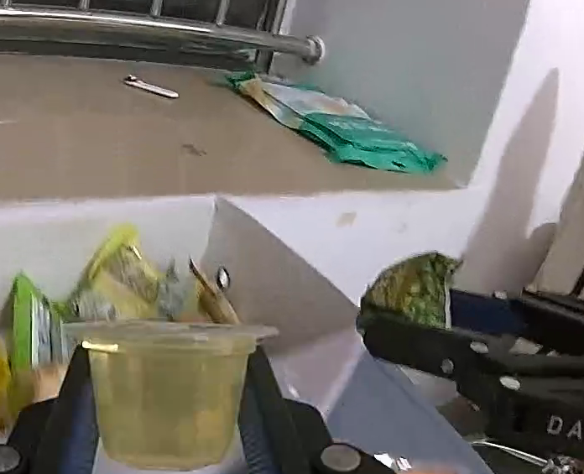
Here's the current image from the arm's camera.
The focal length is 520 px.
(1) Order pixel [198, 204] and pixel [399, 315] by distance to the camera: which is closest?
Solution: Pixel [399, 315].
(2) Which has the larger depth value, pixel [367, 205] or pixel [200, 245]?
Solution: Pixel [367, 205].
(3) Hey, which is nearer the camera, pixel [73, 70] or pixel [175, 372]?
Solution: Pixel [175, 372].
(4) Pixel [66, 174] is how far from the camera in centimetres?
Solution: 42.9 centimeters.
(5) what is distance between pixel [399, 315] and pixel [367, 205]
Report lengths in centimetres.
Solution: 44.0 centimeters.
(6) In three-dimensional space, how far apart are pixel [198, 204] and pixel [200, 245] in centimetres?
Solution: 4.7 centimeters.
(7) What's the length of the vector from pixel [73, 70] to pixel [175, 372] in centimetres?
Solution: 77.7 centimeters.
